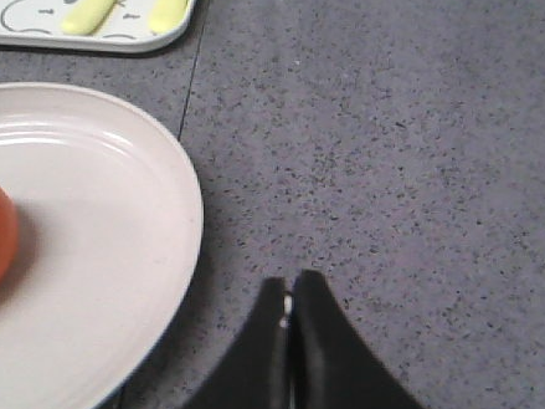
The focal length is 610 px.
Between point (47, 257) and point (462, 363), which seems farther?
point (47, 257)

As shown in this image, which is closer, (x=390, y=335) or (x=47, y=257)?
(x=390, y=335)

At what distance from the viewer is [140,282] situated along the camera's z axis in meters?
0.278

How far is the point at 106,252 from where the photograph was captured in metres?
0.289

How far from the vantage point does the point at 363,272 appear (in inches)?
11.09

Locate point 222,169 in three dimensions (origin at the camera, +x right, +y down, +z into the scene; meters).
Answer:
(-0.026, -0.018, 0.323)

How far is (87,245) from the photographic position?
29.3cm

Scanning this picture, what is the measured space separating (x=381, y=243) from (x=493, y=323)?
0.060 metres

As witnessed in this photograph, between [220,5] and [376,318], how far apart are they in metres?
0.254

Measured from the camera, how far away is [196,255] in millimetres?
254

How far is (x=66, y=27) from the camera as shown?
1.273 feet

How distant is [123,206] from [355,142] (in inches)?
5.03

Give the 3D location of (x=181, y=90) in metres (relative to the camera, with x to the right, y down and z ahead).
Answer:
(-0.054, -0.068, 0.363)

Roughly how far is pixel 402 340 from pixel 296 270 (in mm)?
56

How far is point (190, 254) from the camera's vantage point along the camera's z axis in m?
0.259

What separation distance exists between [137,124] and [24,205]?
0.068 metres

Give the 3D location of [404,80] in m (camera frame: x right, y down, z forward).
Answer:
(0.081, -0.076, 0.368)

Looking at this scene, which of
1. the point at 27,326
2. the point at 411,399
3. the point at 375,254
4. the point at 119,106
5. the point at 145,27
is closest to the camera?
the point at 411,399

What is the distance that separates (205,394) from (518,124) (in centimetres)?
31.0

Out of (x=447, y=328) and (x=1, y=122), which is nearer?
(x=447, y=328)

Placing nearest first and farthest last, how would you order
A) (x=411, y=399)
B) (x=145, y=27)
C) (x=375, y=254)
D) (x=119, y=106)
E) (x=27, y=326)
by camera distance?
1. (x=411, y=399)
2. (x=27, y=326)
3. (x=375, y=254)
4. (x=119, y=106)
5. (x=145, y=27)

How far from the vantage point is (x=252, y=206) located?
0.307 metres

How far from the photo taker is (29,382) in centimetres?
25.1
